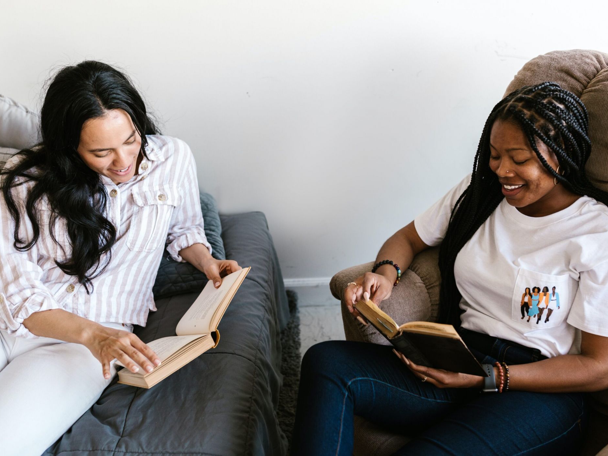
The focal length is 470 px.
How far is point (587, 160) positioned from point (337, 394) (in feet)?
2.53

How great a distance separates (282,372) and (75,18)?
54.6 inches

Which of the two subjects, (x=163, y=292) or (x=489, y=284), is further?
(x=163, y=292)

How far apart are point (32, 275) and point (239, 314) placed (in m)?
0.52

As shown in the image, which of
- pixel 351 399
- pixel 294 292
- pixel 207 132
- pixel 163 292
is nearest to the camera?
pixel 351 399

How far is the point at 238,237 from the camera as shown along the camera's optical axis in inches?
65.1

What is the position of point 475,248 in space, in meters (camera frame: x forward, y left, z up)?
(1.19, -0.43, -0.05)

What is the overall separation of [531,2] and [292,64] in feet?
2.57

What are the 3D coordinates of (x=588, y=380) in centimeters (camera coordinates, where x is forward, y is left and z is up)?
(97, -58, -31)

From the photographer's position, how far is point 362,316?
1.16 metres

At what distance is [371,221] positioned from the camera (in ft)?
6.36

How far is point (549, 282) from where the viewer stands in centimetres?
103

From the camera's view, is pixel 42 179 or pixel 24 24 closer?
pixel 42 179

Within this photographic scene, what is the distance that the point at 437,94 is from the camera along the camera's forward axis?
1.65 meters

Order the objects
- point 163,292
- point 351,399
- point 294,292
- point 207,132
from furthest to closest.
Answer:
point 294,292, point 207,132, point 163,292, point 351,399

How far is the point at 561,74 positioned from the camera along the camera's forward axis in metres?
1.20

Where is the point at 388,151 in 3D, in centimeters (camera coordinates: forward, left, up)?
(176, -31, 28)

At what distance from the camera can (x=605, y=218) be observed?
1020mm

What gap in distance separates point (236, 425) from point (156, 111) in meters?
1.11

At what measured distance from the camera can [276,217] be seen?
1930 mm

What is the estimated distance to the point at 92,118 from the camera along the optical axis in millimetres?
1062

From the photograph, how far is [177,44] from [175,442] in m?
1.19

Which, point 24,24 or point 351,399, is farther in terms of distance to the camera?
point 24,24
